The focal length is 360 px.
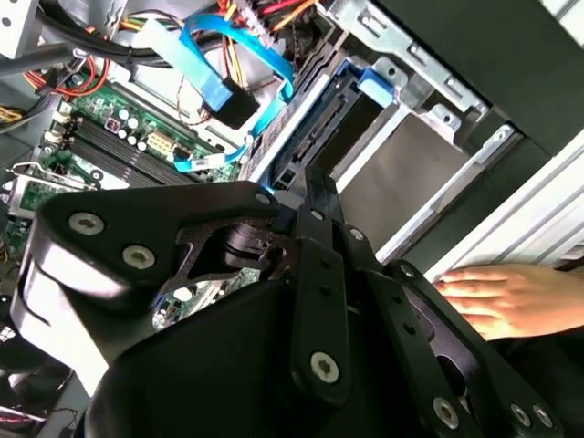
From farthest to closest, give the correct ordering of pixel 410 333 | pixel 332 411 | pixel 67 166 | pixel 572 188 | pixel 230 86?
pixel 572 188
pixel 67 166
pixel 230 86
pixel 410 333
pixel 332 411

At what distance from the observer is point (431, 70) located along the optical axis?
0.150 m

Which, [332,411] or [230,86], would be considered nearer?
[332,411]

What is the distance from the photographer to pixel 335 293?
0.280 feet

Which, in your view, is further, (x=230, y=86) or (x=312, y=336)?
(x=230, y=86)

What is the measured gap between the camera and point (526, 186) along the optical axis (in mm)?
369

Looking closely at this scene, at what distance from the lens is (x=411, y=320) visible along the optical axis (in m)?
0.088

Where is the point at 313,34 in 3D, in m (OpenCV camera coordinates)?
(0.016, -0.127, 0.249)

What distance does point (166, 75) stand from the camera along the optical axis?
301 millimetres

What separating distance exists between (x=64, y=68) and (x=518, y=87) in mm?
302

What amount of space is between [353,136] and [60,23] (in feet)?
0.592

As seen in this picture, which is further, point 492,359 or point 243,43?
point 243,43

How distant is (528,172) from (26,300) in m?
0.195

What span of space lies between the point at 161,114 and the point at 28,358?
0.241 m

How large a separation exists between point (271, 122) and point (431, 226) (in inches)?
5.07

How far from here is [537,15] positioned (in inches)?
5.34

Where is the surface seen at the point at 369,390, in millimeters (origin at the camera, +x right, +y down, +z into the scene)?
(16, 36, 74)

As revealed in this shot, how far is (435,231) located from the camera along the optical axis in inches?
7.22

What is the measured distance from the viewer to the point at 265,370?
0.068m

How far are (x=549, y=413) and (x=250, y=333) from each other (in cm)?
7.5

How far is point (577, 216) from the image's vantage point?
38.5 cm

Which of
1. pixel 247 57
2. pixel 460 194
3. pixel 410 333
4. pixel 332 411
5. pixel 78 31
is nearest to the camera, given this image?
pixel 332 411

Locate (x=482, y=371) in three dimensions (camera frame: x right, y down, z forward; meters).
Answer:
(0.049, 0.039, 0.091)
